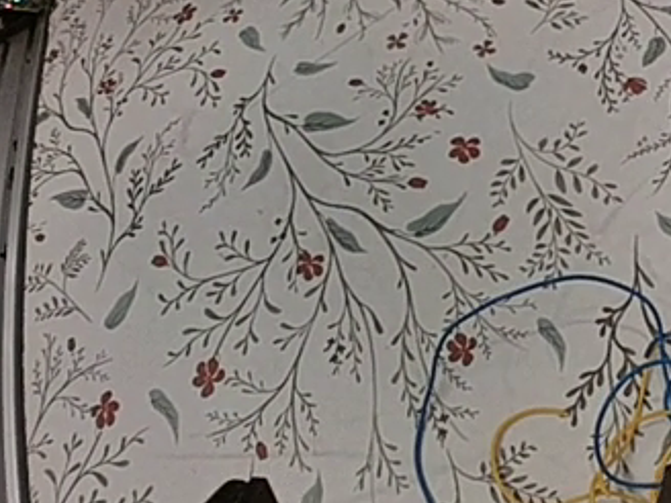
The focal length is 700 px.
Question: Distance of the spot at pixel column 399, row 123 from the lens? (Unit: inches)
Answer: 14.3in

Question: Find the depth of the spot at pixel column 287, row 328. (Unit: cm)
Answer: 33.0cm

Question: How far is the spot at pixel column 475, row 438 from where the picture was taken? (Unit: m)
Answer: 0.274m

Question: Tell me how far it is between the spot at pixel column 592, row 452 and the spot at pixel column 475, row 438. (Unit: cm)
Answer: 4.7cm

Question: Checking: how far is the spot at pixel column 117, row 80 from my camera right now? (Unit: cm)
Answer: 47.1cm

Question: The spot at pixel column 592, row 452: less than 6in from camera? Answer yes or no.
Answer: no

